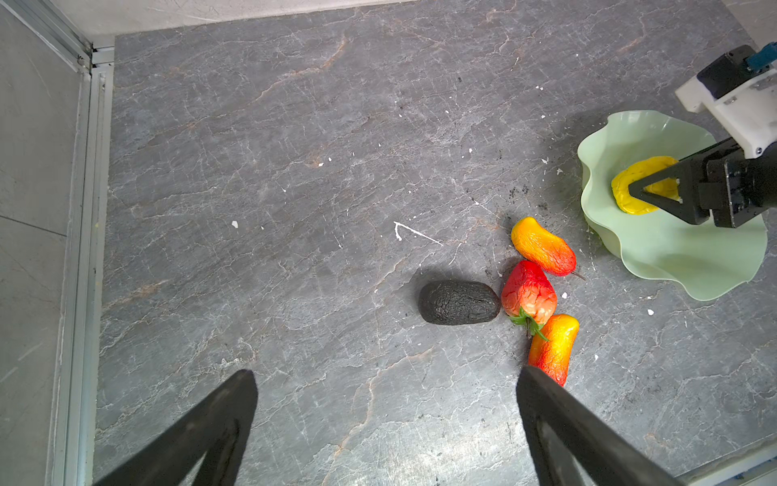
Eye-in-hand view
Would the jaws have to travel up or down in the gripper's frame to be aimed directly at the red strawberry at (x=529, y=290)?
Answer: down
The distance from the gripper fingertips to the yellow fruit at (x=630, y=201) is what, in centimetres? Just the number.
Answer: 42.2
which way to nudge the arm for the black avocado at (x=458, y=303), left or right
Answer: right
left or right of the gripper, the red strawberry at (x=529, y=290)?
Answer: right
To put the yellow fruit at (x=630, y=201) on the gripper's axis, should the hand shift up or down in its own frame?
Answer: down
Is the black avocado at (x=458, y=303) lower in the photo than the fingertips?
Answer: no
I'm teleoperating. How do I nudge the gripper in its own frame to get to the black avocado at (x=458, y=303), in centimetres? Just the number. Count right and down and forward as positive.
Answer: [8.3, 11.6, 18.0]
